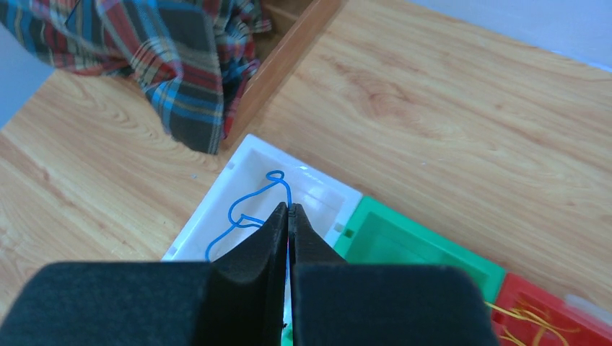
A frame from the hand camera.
**Question:** Distance, the surface at (x=589, y=124) to the surface at (x=477, y=180)?
**Answer:** Around 14.0 centimeters.

**Question:** How far away does the surface at (x=561, y=130) sit from the point where this was shot?
**Answer:** Around 33.8 centimeters.

**Question:** Is the surface at (x=347, y=191) farther from the camera than the surface at (x=20, y=117)? (yes/no)
**Answer:** No.

**Question:** Depth reading at the surface at (x=589, y=124)?
**Answer:** Around 33.7 centimeters.

**Question:** Compute the norm of the vector from the surface at (x=347, y=191) to the surface at (x=561, y=130).
**Answer:** Around 26.5 centimeters.

